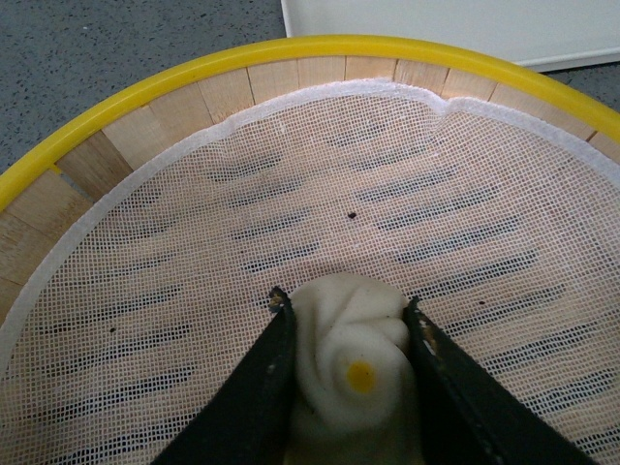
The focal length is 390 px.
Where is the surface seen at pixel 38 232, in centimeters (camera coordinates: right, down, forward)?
(-8.5, -0.2, 12.0)

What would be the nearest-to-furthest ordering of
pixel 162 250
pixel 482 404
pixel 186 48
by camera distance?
pixel 482 404 → pixel 162 250 → pixel 186 48

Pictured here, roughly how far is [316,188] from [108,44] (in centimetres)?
18.7

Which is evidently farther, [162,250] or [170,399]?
[162,250]

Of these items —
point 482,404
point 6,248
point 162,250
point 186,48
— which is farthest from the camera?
point 186,48

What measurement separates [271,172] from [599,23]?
21.8 cm

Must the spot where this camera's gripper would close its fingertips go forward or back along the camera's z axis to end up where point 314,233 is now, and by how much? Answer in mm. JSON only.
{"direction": "forward", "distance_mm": 35}

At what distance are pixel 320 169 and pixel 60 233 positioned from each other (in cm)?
9.2

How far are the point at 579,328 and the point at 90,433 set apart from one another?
0.492ft

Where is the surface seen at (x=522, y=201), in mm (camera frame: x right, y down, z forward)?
(75, -13, 134)

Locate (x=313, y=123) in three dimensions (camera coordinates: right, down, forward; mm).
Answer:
(1, -44, 146)

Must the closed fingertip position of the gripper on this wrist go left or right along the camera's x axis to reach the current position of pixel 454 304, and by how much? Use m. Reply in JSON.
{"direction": "right", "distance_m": 0.038}

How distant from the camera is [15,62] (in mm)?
237

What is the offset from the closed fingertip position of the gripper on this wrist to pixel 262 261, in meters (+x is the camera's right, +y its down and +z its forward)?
(-0.025, -0.014, 0.032)

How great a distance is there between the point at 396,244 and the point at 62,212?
0.367 feet

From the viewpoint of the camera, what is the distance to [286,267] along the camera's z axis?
5.21 inches

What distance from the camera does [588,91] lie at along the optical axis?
0.651 feet

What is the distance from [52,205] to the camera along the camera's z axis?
0.399 feet

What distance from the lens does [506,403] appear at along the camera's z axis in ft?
0.211

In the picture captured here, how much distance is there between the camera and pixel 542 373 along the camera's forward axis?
0.371 feet

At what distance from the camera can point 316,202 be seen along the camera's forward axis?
142 millimetres

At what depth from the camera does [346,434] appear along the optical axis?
75 mm

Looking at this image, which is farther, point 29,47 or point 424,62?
point 29,47

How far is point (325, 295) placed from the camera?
3.57 inches

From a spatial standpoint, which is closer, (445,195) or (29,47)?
(445,195)

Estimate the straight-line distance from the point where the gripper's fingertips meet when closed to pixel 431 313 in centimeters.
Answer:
3.7
